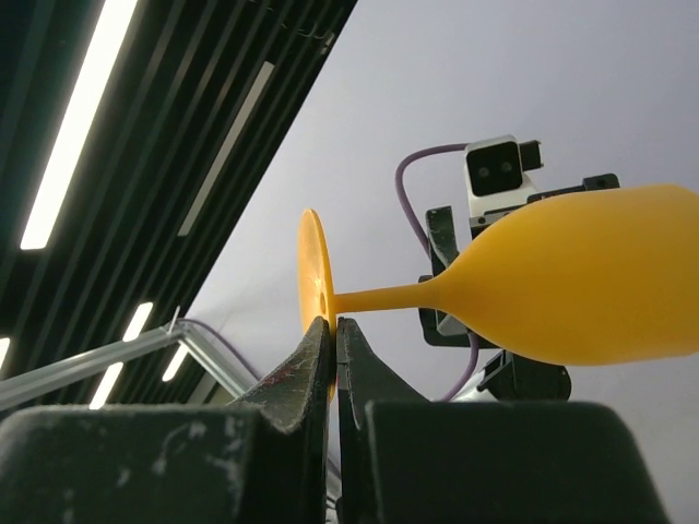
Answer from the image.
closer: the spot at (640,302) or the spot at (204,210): the spot at (640,302)
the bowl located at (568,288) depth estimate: 164 mm
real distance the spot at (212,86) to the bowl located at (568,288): 2296 mm
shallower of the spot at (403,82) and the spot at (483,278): the spot at (483,278)
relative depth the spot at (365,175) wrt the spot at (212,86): -1381 mm
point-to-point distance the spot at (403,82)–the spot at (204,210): 2349 mm
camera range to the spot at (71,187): 1905 mm
